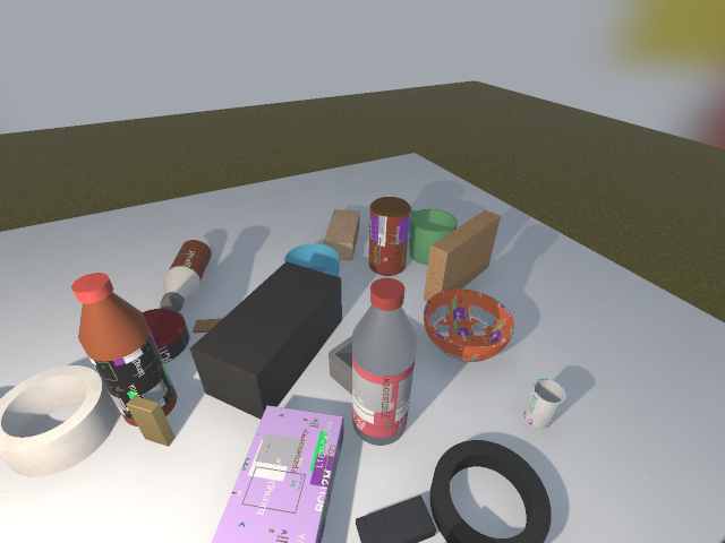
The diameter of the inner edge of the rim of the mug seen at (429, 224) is 3.0 in.
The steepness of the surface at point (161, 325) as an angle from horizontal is 0 degrees.
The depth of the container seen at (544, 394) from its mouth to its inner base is 1.6 in.
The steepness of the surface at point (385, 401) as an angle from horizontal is 90 degrees.
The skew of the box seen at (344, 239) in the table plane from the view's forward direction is 5 degrees.
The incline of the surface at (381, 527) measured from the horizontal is 0 degrees.
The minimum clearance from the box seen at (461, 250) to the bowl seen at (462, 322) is 0.6 in.
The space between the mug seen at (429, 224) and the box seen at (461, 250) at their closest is 1.2 in.
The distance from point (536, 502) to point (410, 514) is 4.6 in.
